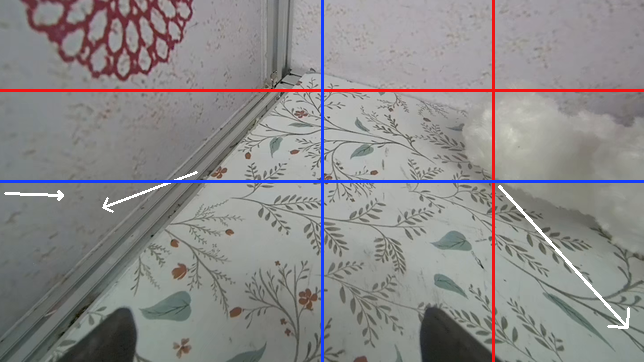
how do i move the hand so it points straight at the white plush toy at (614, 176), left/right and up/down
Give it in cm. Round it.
The horizontal and vertical correction to target the white plush toy at (614, 176) is 18 centimeters to the right and 0 centimeters up.
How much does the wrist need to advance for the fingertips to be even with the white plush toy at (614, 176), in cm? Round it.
The remaining forward travel before the fingers are even with the white plush toy at (614, 176) is 8 centimeters.
